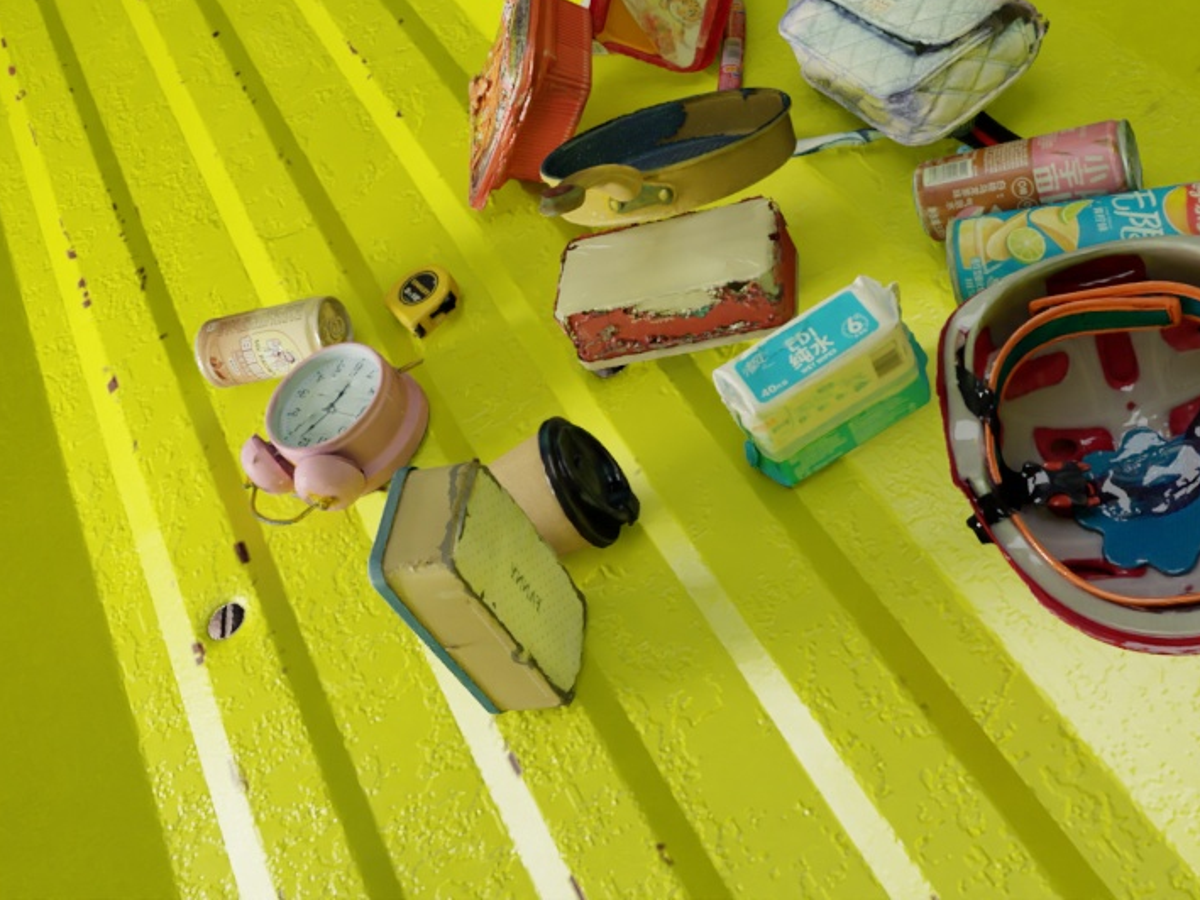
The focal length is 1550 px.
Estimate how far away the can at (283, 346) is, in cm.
125.3
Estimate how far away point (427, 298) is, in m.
1.229
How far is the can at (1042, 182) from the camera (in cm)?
105.9
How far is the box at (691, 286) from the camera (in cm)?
110.3
